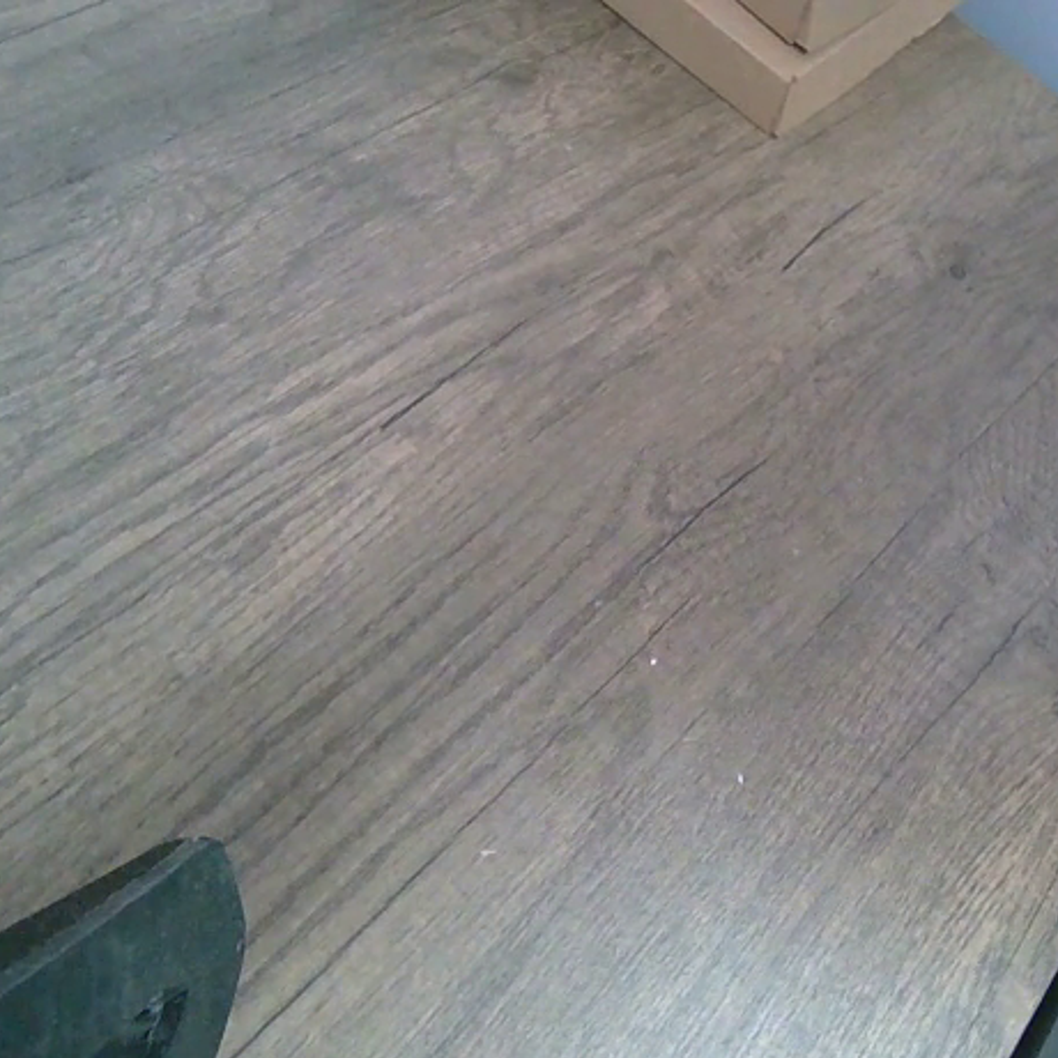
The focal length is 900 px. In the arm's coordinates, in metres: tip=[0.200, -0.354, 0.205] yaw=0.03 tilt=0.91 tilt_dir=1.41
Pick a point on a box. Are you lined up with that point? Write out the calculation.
Box: pixel (778, 81)
Spot straight below the gripper: (502, 957)
Offset right in the picture ≈ 0.101 m
Offset up in the picture ≈ 0.366 m
Picture right, in the arm's axes = (cos(yaw), sin(yaw)) = (cos(0.03), sin(0.03)) = (1.000, 0.030)
Picture up, in the arm's axes = (-sin(yaw), cos(yaw)) = (-0.030, 1.000)
Move = offset right × picture right + offset up × picture up = 0.101 × (1.000, 0.030) + 0.366 × (-0.030, 1.000) = (0.090, 0.369) m
New position = tip + move = (0.200, -0.354) + (0.090, 0.369) = (0.290, 0.015) m
Distance to move = √(0.090² + 0.369²) = 0.380 m
Lined up (within 0.02 m)? 0.380 ≥ 0.02, so no
